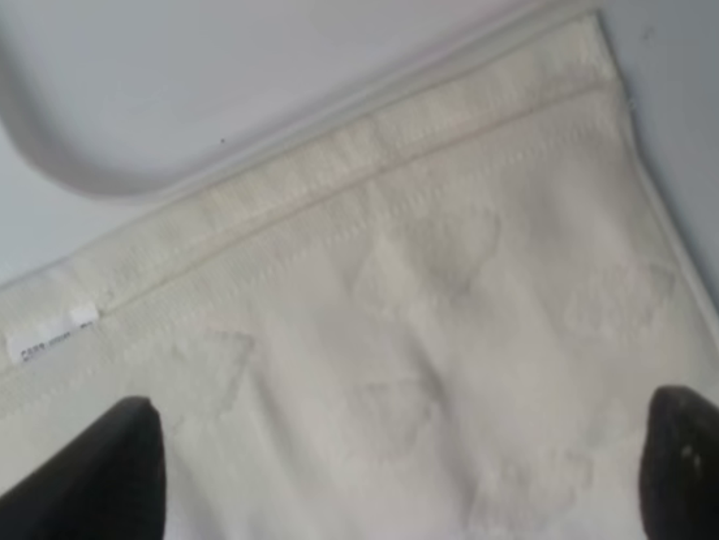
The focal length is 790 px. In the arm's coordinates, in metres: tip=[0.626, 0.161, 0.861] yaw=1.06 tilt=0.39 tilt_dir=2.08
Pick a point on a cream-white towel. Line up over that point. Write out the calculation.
Cream-white towel: pixel (408, 331)
Spot straight below the gripper: (297, 298)
Error right in the image ≈ 0.035 m
Error up in the image ≈ -0.012 m
Image right, in the arm's axes = (cos(yaw), sin(yaw)) = (cos(1.06), sin(1.06)) = (0.489, 0.872)
Image up, in the arm's axes = (-sin(yaw), cos(yaw)) = (-0.872, 0.489)
Move = error right · image right + error up · image up = 0.035 · (0.489, 0.872) + (-0.012) · (-0.872, 0.489) = (0.028, 0.025) m
Target = tip + move = (0.626, 0.161) + (0.028, 0.025) = (0.654, 0.186) m
Distance to move = √(0.028² + 0.025²) = 0.038 m
Lined up before the move (within 0.02 m)? 0.038 ≥ 0.02, so no
